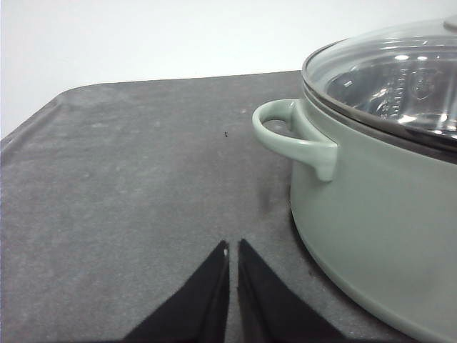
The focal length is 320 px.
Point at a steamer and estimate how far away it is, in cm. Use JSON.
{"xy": [378, 214], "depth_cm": 17.0}
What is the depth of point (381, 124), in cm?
15.1
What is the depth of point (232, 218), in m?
0.321
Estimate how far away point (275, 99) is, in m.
0.590
